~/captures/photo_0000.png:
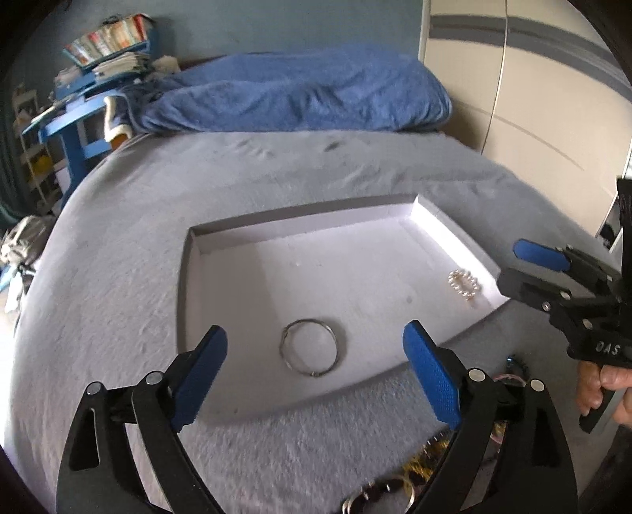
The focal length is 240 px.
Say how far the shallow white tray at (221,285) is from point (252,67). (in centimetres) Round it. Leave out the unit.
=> 102
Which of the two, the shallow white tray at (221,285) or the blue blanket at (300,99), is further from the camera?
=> blue blanket
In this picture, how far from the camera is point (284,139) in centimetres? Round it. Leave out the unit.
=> 61
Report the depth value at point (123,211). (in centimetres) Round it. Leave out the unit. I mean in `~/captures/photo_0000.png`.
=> 31
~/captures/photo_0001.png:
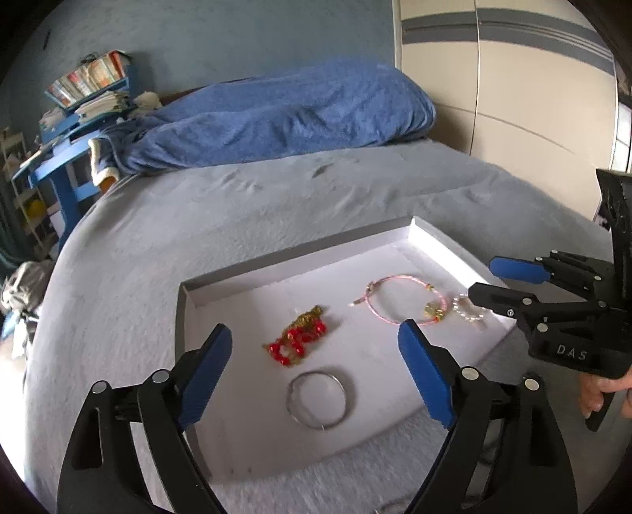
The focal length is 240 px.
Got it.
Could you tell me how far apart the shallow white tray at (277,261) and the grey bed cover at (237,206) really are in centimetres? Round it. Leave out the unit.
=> 23
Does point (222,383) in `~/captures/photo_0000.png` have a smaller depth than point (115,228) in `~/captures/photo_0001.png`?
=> yes
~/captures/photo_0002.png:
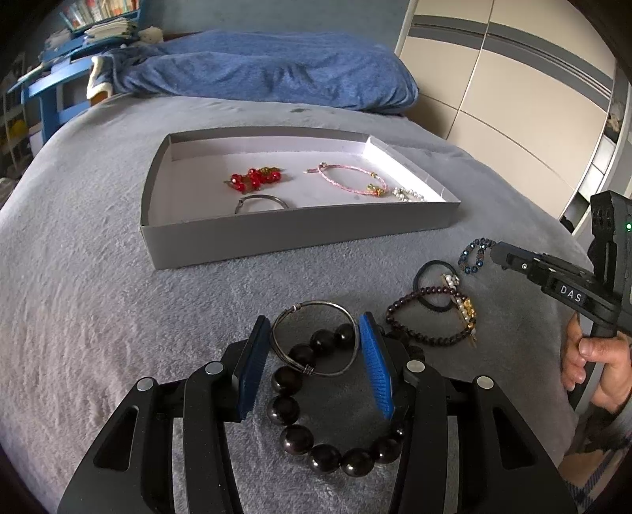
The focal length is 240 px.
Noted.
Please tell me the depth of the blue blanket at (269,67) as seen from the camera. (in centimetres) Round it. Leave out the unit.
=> 69
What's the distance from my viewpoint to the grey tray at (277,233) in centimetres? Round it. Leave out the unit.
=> 15
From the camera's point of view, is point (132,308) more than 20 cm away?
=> no
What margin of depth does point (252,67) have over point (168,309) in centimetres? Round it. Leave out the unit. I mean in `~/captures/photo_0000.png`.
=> 57
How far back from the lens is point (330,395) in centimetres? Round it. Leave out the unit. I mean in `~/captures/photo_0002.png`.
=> 11
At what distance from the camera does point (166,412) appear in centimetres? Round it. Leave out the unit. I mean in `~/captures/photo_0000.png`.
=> 5
